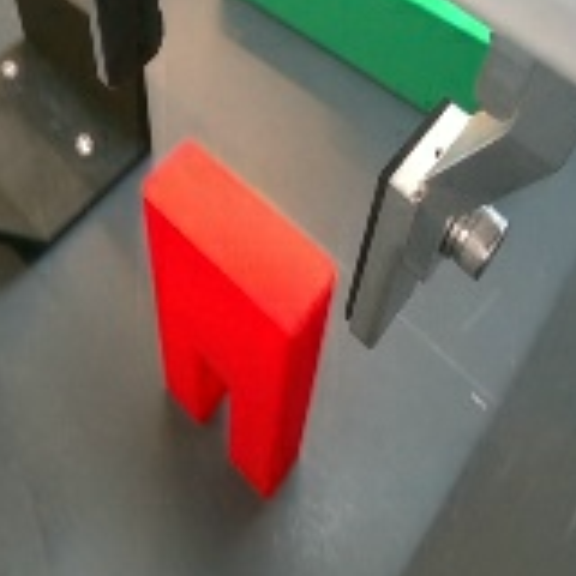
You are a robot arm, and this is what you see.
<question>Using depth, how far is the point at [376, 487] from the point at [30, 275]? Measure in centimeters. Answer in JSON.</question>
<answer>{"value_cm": 18.7}</answer>
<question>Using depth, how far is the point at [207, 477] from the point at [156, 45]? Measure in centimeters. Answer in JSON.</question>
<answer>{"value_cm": 14.1}</answer>
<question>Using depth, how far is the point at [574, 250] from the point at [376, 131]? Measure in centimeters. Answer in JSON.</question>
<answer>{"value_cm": 11.7}</answer>
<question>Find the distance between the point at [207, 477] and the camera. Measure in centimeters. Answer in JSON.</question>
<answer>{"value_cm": 24.3}</answer>
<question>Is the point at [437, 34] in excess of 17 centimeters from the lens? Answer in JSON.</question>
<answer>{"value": true}</answer>
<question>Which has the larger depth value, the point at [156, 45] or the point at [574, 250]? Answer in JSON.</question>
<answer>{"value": "point at [574, 250]"}</answer>
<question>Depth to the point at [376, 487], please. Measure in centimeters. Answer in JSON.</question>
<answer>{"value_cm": 25.0}</answer>
